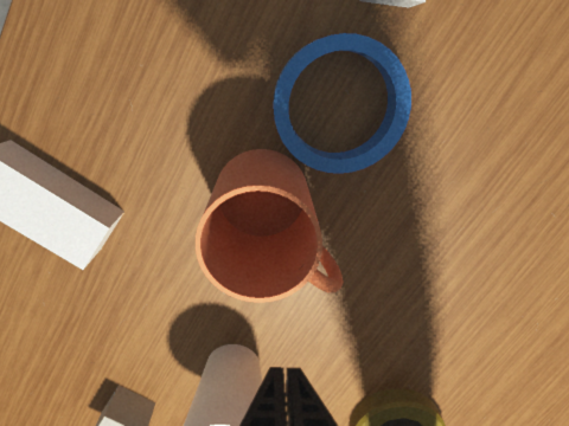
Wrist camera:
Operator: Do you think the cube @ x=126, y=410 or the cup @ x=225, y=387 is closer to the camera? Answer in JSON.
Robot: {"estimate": "cup"}
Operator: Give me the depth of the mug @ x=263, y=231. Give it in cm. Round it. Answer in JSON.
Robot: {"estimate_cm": 37}
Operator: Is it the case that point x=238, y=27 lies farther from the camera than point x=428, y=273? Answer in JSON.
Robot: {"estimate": false}
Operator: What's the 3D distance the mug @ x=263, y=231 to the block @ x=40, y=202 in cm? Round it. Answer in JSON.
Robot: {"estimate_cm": 17}
